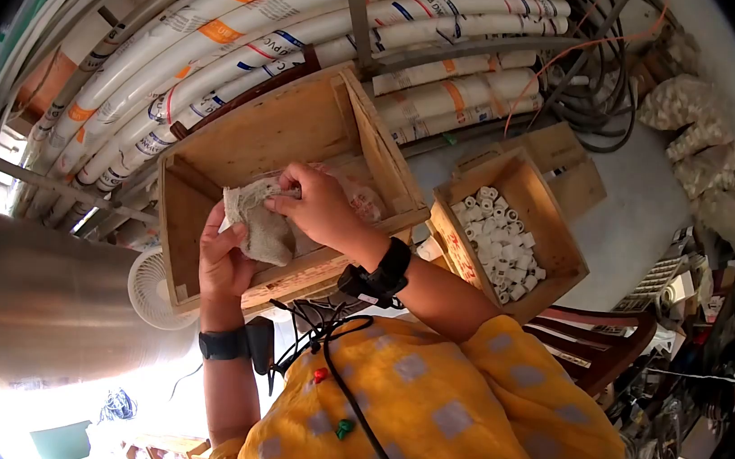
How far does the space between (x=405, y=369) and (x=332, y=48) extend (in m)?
0.735

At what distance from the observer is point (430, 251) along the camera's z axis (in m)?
0.838

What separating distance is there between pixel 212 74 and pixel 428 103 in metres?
0.867

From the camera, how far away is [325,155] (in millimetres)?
652

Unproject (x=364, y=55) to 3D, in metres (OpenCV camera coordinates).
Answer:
(-0.007, -0.461, 0.632)

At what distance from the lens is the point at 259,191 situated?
0.305 m

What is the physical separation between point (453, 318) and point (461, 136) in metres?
1.237

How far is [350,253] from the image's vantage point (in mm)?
297

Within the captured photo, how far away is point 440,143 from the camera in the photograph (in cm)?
136.3

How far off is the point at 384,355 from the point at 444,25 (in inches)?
32.47

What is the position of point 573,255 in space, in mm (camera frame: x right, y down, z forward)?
(570, 67, 612)

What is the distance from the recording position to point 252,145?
1.701 ft

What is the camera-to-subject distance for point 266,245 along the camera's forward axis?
307 mm

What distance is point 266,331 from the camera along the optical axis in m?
0.317

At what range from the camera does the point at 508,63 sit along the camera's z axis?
0.894 meters

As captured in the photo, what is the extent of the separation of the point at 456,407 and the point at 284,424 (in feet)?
0.522

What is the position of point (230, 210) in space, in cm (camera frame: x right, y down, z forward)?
(-15.6, -2.3, 29.0)

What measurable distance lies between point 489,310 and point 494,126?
1239 mm

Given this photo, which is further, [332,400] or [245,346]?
[245,346]
